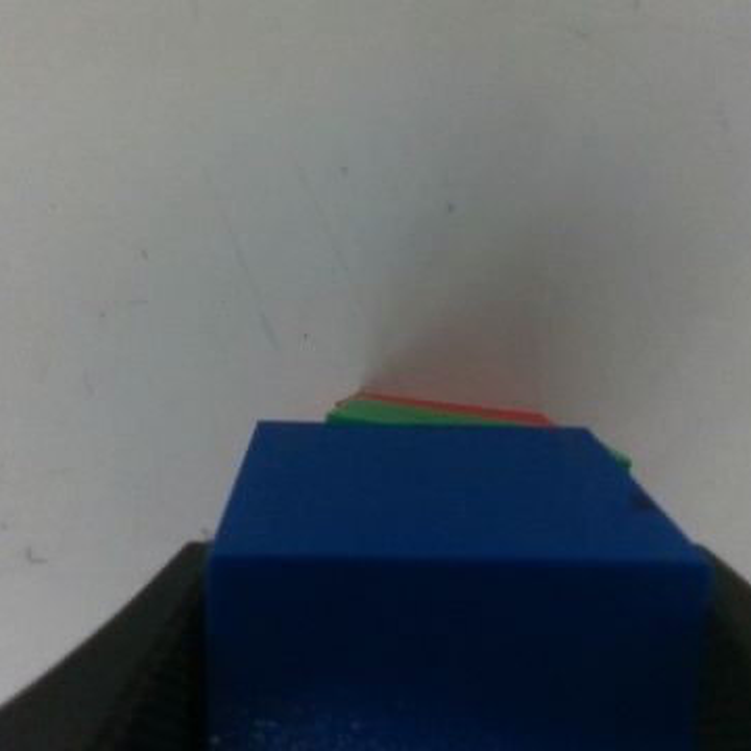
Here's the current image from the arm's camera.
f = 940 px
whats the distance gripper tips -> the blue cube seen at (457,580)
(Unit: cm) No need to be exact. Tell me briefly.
The blue cube seen at (457,580) sits 1 centimeter from the gripper's fingertips.

